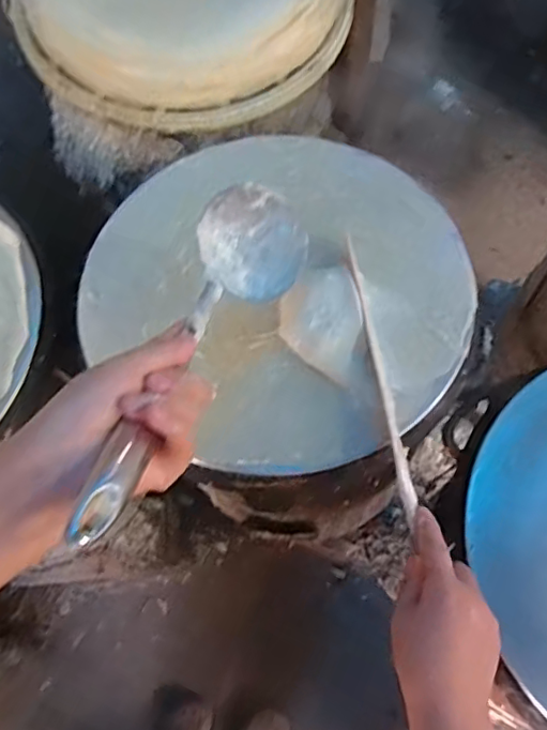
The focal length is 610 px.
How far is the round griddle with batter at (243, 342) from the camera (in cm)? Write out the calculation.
Opposite edges: (76, 306), (478, 306)
Real span ≈ 38.1 cm
Span in the image = 478 - 76 = 402 px
Depth = focal length · real span / span in the image = 610 · 38.1 / 402 = 57.8 cm
